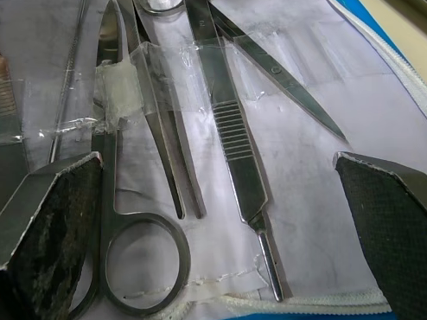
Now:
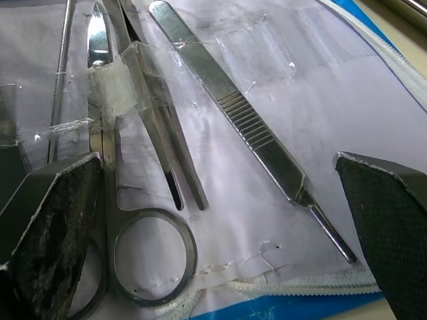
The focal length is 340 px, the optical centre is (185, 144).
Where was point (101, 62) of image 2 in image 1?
[110, 61]
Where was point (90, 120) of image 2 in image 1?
[94, 120]
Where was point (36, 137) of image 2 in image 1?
[40, 134]
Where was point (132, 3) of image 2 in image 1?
[146, 1]
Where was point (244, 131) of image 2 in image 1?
moved
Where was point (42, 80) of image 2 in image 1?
[51, 77]
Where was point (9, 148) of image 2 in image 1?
[13, 144]
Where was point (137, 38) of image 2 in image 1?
[147, 38]
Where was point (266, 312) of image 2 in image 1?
out of view
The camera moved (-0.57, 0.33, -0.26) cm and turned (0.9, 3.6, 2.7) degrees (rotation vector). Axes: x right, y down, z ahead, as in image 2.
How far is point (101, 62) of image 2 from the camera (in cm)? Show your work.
Match in image 1: (110, 61)
Lens distortion: small
Without the rotation = (110, 61) rotated by (-0.9, -3.6, -2.7) degrees = (84, 69)
Shift in x = 84 - 101 = -17 px
Pixels from centre = 84 - 185 = -101 px
Depth = (focal length · move right - pixels from centre · move ahead) / shift = (340 · (-0.57) - (-101) · (-0.26)) / (-17) = (-193.8 - 26.26) / (-17) = -220.06 / (-17) = 12.9 cm
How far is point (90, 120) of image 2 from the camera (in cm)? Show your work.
Match in image 1: (94, 120)
Lens distortion: small
Without the rotation = (94, 120) rotated by (-0.9, -3.6, -2.7) degrees = (70, 130)
Shift in x = 70 - 90 = -20 px
Pixels from centre = 70 - 185 = -115 px
Depth = (focal length · move right - pixels from centre · move ahead) / shift = (340 · (-0.57) - (-115) · (-0.26)) / (-20) = (-193.8 - 29.9) / (-20) = -223.7 / (-20) = 11.2 cm
